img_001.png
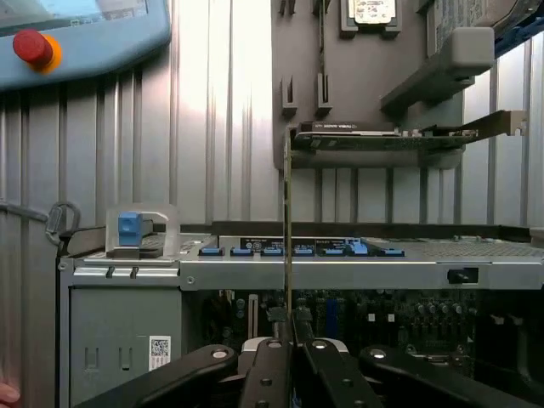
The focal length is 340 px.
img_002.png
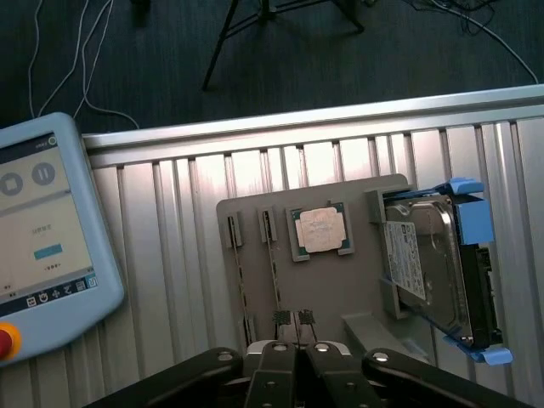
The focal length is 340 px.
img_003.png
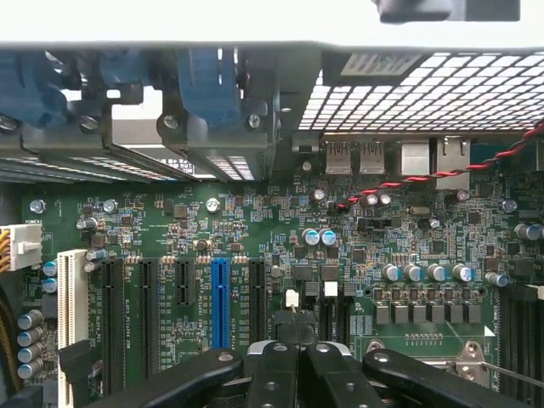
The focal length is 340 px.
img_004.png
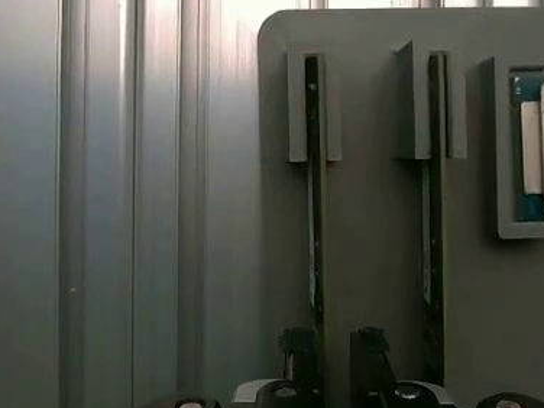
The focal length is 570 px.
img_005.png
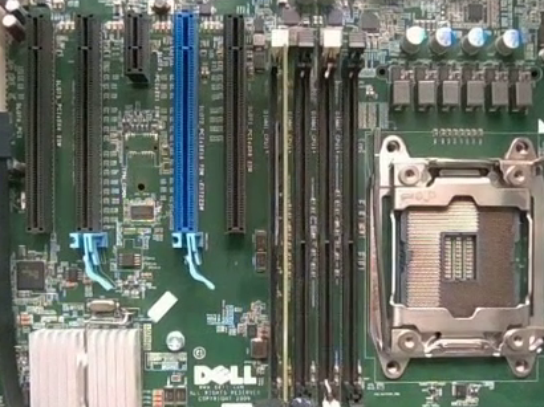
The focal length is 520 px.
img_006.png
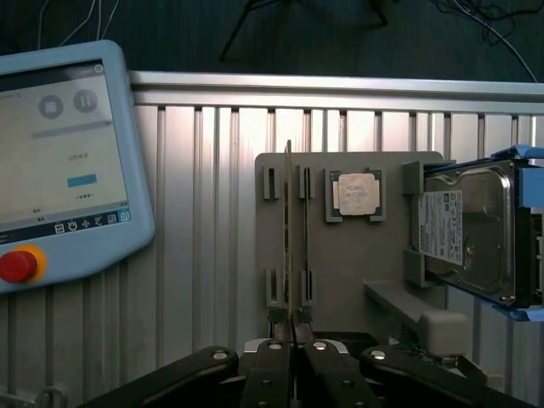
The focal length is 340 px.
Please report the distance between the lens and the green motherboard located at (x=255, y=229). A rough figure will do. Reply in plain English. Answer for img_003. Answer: That's 19 centimeters.
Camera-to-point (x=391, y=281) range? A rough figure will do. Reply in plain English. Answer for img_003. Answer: Around 19 centimeters.
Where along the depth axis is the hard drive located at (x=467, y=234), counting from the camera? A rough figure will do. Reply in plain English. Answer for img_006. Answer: Its depth is about 26 centimeters.
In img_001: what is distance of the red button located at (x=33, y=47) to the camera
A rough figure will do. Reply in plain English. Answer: Around 30 centimeters.
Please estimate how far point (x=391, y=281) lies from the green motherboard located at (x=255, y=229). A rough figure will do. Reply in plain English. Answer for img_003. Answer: About 8 centimeters, straight-line.
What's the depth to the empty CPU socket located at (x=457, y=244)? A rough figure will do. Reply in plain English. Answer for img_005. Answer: Approximately 22 centimeters.
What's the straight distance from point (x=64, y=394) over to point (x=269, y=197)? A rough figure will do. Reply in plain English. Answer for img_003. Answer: Straight line: 15 centimeters.
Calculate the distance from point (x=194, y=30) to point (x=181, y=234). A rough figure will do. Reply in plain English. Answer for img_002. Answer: About 110 centimeters, straight-line.
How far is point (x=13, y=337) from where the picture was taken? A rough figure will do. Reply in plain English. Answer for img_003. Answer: Roughly 18 centimeters from the viewpoint.
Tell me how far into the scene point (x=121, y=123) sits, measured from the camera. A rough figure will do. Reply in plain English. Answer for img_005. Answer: Its depth is about 22 centimeters.
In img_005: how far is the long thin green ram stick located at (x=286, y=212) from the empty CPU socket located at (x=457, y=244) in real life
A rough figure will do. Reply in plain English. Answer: Straight line: 7 centimeters.
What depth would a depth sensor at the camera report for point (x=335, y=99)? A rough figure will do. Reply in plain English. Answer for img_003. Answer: It's 11 centimeters away.
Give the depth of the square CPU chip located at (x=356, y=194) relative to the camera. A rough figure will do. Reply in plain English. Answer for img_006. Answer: It's about 35 centimeters away.
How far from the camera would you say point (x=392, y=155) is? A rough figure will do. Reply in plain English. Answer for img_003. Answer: Approximately 17 centimeters.
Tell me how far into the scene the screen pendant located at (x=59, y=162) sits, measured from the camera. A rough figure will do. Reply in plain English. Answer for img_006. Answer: Maybe 33 centimeters.
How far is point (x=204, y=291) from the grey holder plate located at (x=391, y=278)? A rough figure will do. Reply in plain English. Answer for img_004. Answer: About 6 centimeters apart.
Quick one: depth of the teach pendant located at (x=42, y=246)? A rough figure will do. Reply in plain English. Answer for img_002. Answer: 34 centimeters or so.
